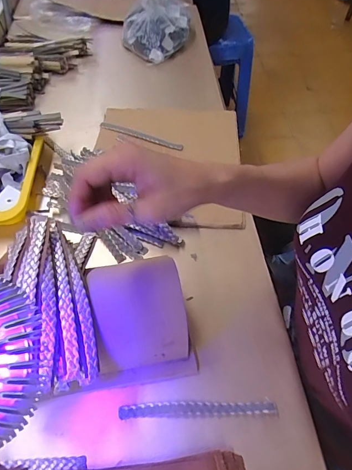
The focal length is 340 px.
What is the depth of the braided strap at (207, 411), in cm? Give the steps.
Edge pixels: (117, 411), (276, 406)
Physical span ≈ 17.7 cm
Span in pixels = √((276 − 117)² + (411 − 406)²) = 159 px
Distance = focal length × physical span ÷ span in pixels = 340 × 17.7 ÷ 159 = 37.8 cm
